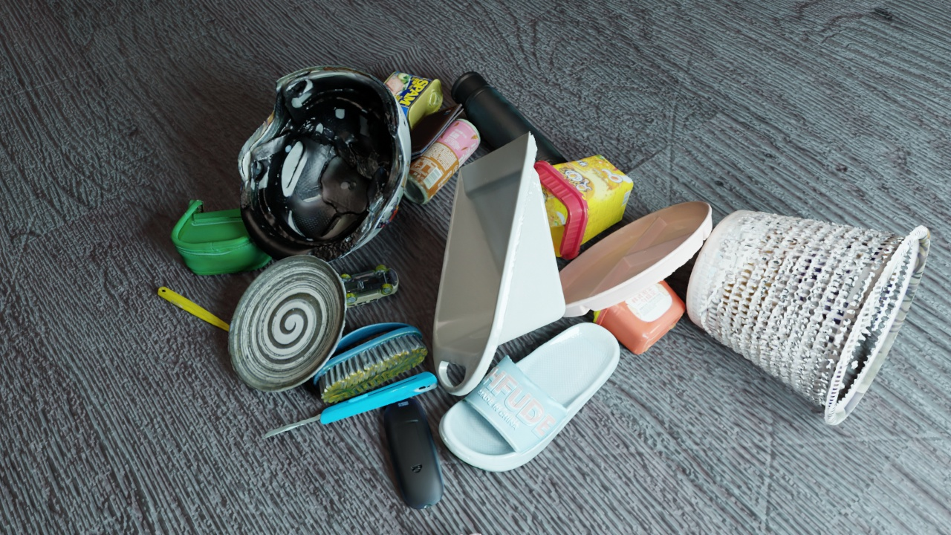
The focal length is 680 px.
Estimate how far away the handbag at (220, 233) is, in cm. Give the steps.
Edges: (181, 256), (270, 257)
True span across the line of sight ≈ 12.8 cm
Span in pixels = √((270 - 181)² + (257 - 256)²) = 89 px
Depth = focal length × true span / span in pixels = 680 × 12.8 / 89 = 97.8 cm
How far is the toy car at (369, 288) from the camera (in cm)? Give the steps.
Edges: (345, 290), (398, 277)
True span across the line of sight ≈ 7.4 cm
Span in pixels = √((398 - 345)² + (290 - 277)²) = 55 px
Depth = focal length × true span / span in pixels = 680 × 7.4 / 55 = 91.5 cm
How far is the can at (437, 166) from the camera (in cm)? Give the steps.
Edges: (474, 125), (405, 197)
True span across the line of sight ≈ 15.1 cm
Span in pixels = √((474 - 405)² + (197 - 125)²) = 100 px
Depth = focal length × true span / span in pixels = 680 × 15.1 / 100 = 102.7 cm
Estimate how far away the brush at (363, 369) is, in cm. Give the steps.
Edges: (314, 384), (419, 331)
True span across the line of sight ≈ 14.6 cm
Span in pixels = √((419 - 314)² + (384 - 331)²) = 118 px
Depth = focal length × true span / span in pixels = 680 × 14.6 / 118 = 84.1 cm
